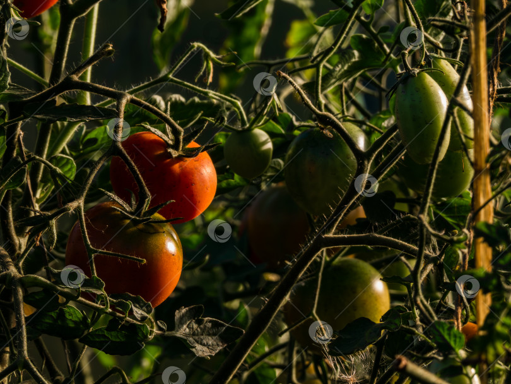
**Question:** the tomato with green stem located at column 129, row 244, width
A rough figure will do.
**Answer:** 7 cm

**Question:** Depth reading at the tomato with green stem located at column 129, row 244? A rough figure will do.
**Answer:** 49 cm

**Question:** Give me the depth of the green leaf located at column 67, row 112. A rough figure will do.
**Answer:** 48 cm

